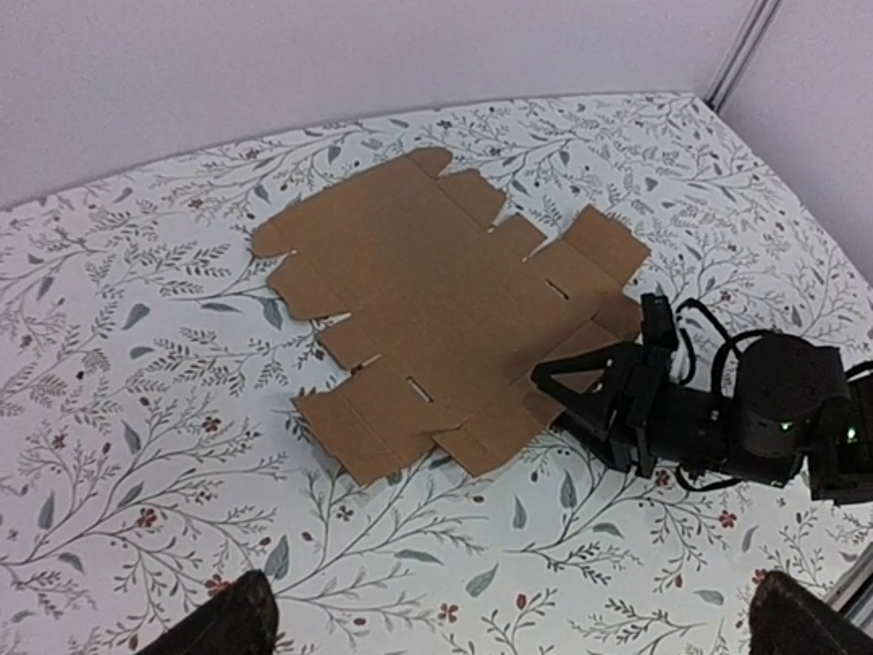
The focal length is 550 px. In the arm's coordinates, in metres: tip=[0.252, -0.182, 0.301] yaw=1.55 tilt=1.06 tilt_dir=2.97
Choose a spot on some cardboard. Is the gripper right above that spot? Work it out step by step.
Cardboard: pixel (455, 308)
Where the gripper would land: (402, 646)
Error right in the picture ≈ 0.022 m
Error up in the picture ≈ 0.291 m
Picture right, in the arm's axes = (cos(yaw), sin(yaw)) = (cos(1.55), sin(1.55)) = (0.021, 1.000)
Picture up, in the arm's axes = (-sin(yaw), cos(yaw)) = (-1.000, 0.021)
Move = error right × picture right + error up × picture up = 0.022 × (0.021, 1.000) + 0.291 × (-1.000, 0.021) = (-0.291, 0.028) m
Goal = tip + move = (0.252, -0.182) + (-0.291, 0.028) = (-0.039, -0.154) m
Distance to move = √((-0.291)² + 0.028²) = 0.292 m
Lined up (within 0.02 m)? 0.292 ≥ 0.02, so no
